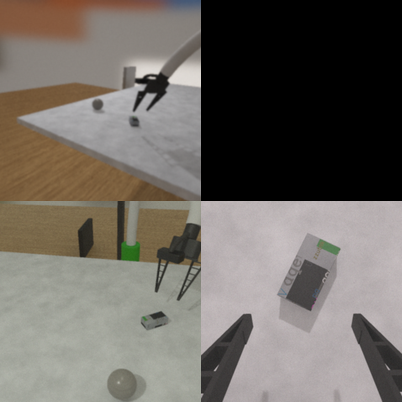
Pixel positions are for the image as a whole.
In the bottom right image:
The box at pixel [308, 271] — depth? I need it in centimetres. 17.3 centimeters
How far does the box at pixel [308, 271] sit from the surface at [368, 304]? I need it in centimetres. 7.9 centimeters
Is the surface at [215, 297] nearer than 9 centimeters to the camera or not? no
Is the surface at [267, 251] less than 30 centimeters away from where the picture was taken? yes
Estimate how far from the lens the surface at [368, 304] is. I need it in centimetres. 19.4 centimeters
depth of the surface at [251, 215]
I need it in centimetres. 20.6 centimeters
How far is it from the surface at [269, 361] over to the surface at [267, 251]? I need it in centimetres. 12.6 centimeters
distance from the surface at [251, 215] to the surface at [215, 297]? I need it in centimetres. 10.5 centimeters
